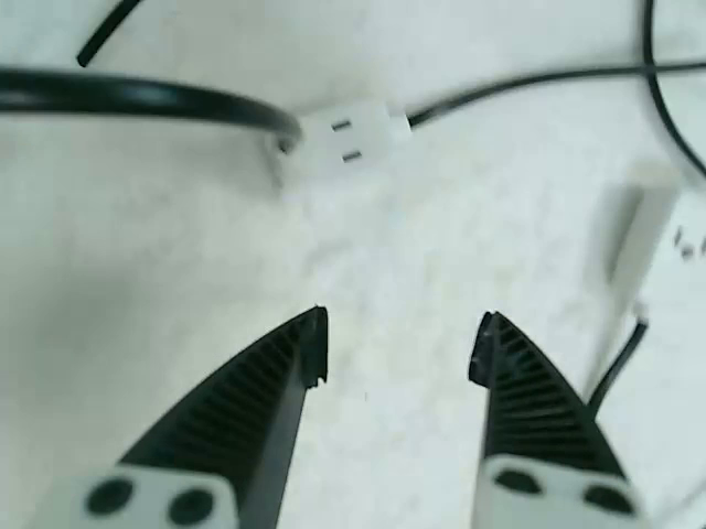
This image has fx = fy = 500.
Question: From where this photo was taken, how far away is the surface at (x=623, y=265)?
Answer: 21.0 cm

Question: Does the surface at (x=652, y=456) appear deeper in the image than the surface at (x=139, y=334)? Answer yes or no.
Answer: yes

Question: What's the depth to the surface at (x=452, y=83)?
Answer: 19.9 cm

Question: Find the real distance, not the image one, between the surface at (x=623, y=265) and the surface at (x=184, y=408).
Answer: 18.6 cm

